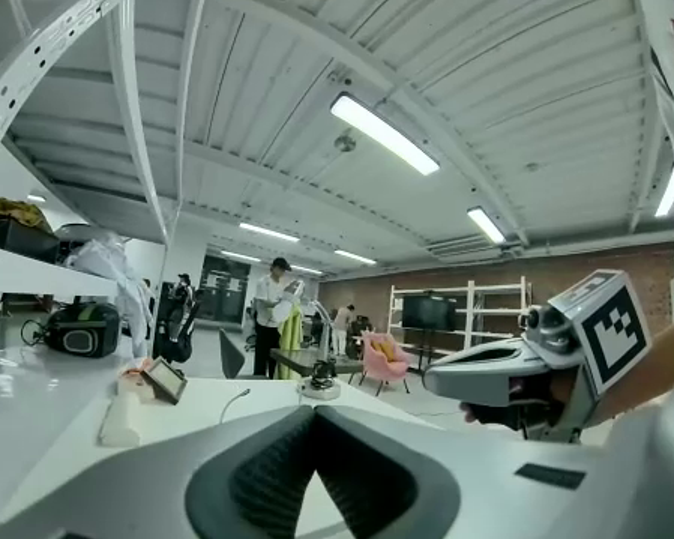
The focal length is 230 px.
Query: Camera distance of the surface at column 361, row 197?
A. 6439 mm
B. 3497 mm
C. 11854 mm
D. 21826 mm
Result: B
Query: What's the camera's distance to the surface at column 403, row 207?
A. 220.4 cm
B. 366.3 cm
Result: B
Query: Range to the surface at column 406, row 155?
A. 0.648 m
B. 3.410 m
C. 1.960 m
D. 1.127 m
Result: C
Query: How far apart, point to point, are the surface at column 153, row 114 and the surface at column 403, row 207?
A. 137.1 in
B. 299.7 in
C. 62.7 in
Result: A
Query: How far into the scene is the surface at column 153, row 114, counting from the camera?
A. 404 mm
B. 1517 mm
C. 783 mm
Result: C
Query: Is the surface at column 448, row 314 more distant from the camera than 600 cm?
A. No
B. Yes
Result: A
